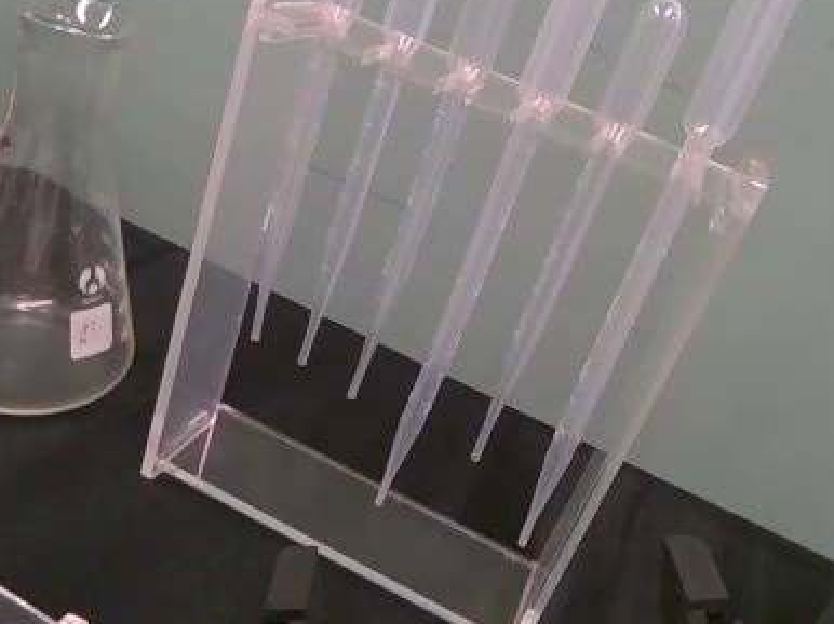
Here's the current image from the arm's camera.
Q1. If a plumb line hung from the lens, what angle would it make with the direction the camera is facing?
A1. 62 degrees

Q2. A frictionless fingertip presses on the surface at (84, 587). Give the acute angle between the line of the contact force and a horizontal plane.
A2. 90 degrees

